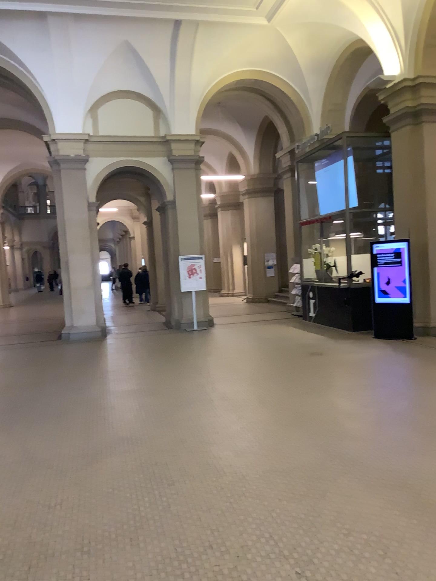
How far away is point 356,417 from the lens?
4.57 m

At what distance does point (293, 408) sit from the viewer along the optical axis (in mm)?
4941

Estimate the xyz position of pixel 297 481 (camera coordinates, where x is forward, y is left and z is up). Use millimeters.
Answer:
(3396, -568, -1392)

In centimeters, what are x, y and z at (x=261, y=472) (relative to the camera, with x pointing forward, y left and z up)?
(358, -33, -140)

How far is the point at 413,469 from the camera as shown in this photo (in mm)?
3477

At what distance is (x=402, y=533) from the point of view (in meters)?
2.70

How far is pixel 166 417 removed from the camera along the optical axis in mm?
4930

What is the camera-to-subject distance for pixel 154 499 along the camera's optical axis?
10.7 feet

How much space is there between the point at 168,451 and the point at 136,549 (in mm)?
1368

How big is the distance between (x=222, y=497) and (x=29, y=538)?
1.22m

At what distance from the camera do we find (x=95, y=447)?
14.0 ft

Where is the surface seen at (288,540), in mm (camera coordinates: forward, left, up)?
(2705, -401, -1440)

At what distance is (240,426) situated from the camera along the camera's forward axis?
179 inches

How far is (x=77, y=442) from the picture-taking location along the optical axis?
439 cm
